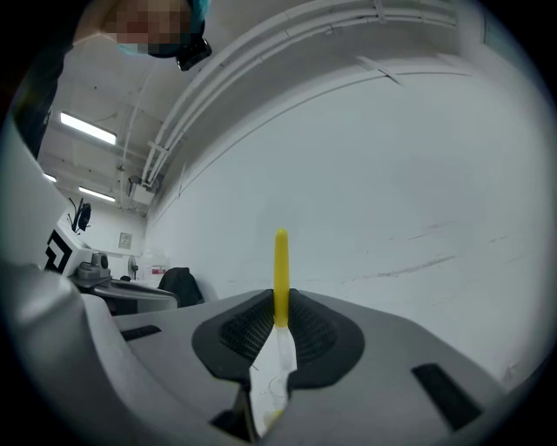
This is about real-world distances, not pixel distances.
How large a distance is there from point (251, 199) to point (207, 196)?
1.902 ft

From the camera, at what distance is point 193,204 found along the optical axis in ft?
3.996

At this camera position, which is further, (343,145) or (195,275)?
(195,275)

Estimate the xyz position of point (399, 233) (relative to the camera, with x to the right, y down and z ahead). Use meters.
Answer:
(0.417, 0.036, 0.363)

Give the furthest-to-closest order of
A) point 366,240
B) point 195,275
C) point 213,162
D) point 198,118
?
1. point 198,118
2. point 213,162
3. point 195,275
4. point 366,240

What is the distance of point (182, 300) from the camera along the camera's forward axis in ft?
1.932

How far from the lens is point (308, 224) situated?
55.0 centimetres

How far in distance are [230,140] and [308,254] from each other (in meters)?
1.271

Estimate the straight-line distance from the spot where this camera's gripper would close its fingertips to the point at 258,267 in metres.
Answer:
0.562

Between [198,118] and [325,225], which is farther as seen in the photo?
[198,118]

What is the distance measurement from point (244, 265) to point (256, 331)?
2.127ft

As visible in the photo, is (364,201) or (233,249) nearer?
(364,201)

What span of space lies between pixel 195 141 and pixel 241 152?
1611 millimetres

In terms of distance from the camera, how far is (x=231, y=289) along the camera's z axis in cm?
69.9

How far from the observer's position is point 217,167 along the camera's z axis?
1114 mm

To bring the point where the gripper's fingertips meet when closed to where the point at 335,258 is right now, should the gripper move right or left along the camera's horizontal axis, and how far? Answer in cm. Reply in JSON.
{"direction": "right", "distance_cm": 21.6}

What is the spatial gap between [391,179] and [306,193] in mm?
360

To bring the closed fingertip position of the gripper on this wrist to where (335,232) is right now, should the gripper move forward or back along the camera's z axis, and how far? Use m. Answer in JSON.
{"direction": "forward", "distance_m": 0.378}

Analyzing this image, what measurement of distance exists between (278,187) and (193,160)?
1.672 m

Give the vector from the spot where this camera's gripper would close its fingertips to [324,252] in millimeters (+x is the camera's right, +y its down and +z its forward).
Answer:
(179, 62, 384)

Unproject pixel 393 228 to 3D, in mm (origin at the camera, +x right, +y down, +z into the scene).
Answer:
(400, 21, 377)

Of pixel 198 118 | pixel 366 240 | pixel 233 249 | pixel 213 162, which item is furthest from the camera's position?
pixel 198 118

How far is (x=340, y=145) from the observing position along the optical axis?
546 millimetres

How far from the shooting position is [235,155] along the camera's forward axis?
0.992 metres

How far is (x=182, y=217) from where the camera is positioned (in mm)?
1332

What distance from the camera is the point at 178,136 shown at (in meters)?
1.310

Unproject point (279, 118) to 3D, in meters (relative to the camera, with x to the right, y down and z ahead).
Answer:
(-0.001, -0.783, 0.831)
